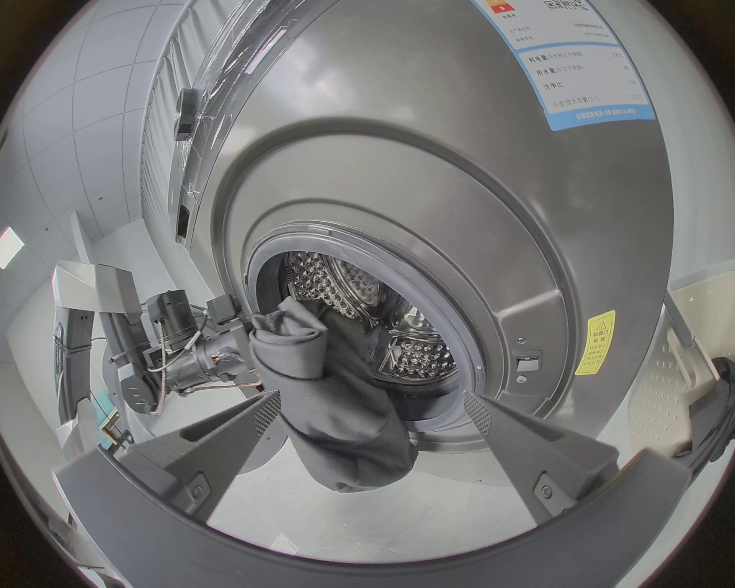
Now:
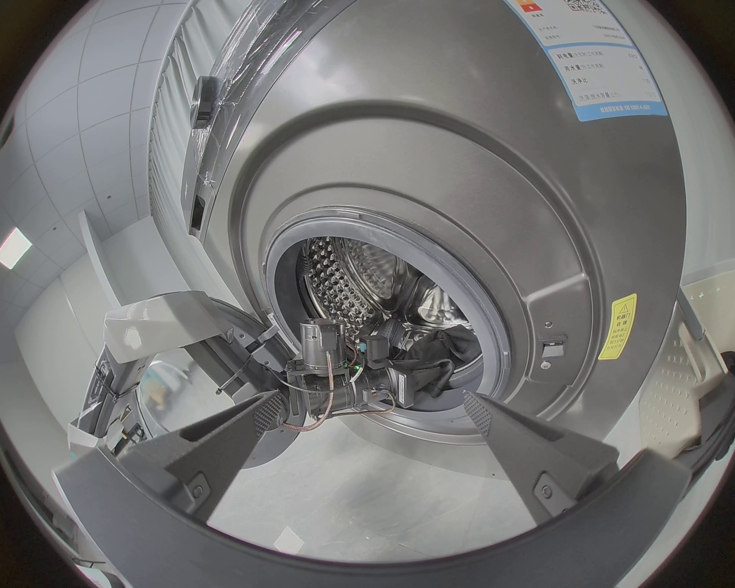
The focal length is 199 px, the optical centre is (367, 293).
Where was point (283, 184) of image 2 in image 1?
[261, 198]
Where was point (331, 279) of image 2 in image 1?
[317, 286]
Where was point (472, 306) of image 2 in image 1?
[442, 322]
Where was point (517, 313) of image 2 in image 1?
[489, 329]
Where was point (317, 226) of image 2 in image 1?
[292, 241]
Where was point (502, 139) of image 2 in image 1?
[469, 155]
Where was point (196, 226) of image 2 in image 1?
[182, 234]
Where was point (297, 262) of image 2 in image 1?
[280, 272]
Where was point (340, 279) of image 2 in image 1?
[326, 286]
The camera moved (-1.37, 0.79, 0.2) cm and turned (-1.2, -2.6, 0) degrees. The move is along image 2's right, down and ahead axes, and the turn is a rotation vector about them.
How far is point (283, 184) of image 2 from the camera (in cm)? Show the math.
Match in image 1: (261, 198)
Lens distortion: too large to triangulate
Depth ≈ 15.4 cm
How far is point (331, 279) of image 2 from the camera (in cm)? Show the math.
Match in image 1: (317, 286)
Lens distortion: small
With the camera's turn undone = (317, 286) rotated by (1.2, 2.6, 0) degrees = (326, 282)
Shift in x = 326 − 331 = -5 px, too small to triangulate
Depth ≈ 54.1 cm
